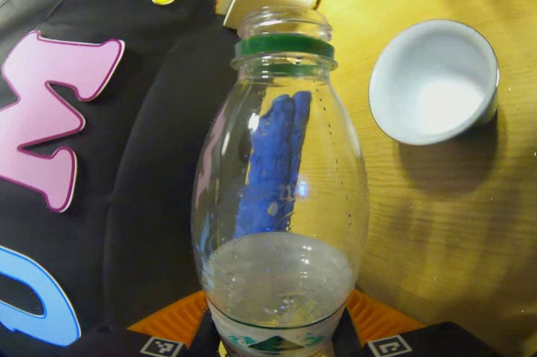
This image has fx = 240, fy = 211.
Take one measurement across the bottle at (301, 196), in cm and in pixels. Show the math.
Physical size ≈ 6.2 cm
Edges: (193, 196), (367, 196)
Size in the image = 367 - 193 = 174 px
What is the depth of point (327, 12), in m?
0.361
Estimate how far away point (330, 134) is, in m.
0.073
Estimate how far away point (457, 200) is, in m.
0.123
